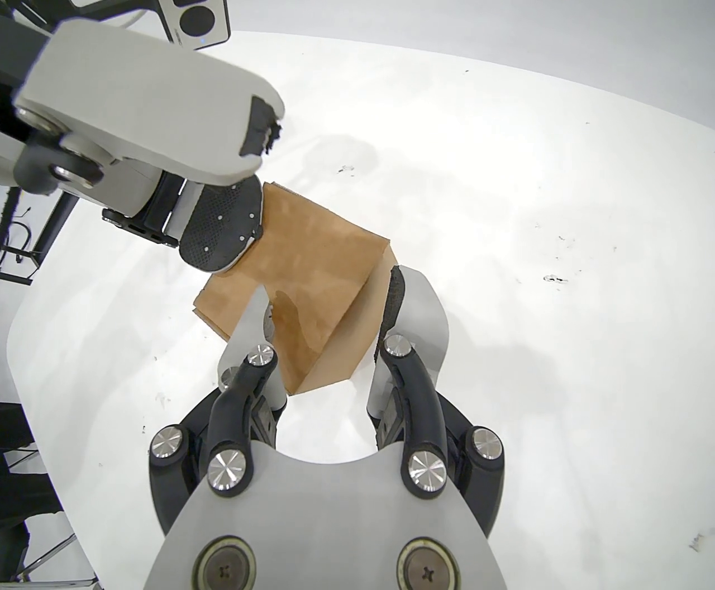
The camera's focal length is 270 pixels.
[request] What is the true 3D distance from pixel (149,366) to pixel (464,310) (centimeters)? Round it. Format: JSON
[reply] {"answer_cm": 29}
[request] Depth reading at pixel (462,301) (centimeters)? Round it. Format: JSON
[reply] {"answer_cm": 18}
[request] Which is the far one, pixel (332,104) or pixel (51,356)? Format: JSON
[reply] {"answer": "pixel (51,356)"}
